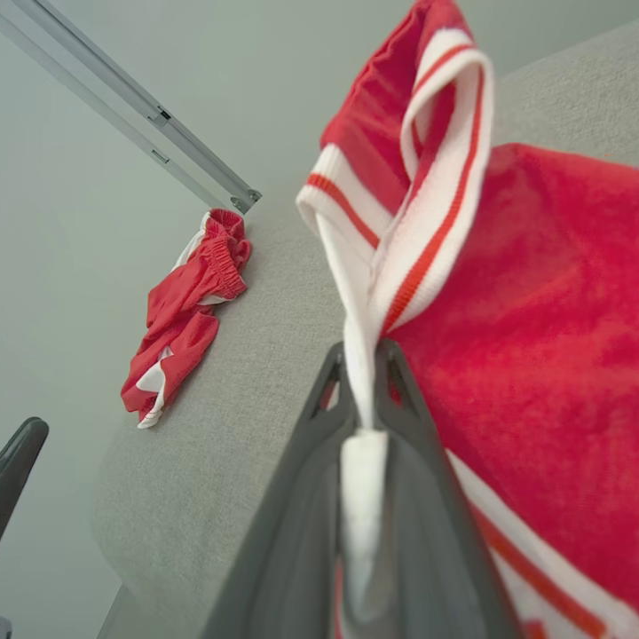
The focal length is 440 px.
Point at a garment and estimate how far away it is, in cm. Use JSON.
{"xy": [201, 285], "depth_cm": 43.1}
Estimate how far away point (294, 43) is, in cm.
73.1
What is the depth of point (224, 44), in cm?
78.4
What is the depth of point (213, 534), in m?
0.294
